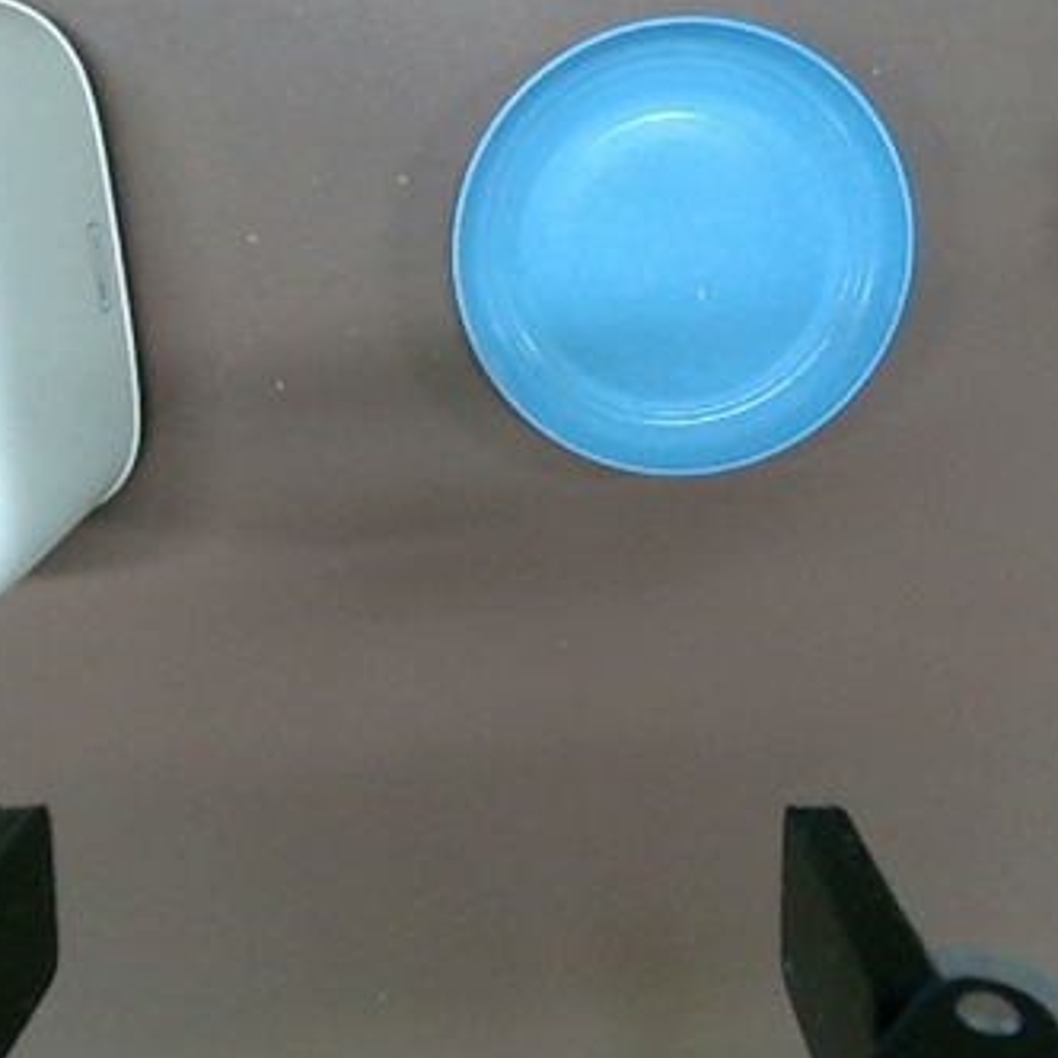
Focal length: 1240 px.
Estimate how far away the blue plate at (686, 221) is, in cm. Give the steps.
True size ≈ 19.8 cm
Edges: (454, 245), (913, 245)
Size in pixels = 913 - 454 = 459 px
Distance = focal length * true size / size in pixels = 1240 * 19.8 / 459 = 53.5 cm
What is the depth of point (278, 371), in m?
0.567
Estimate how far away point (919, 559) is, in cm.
58.8
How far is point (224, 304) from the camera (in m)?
0.560
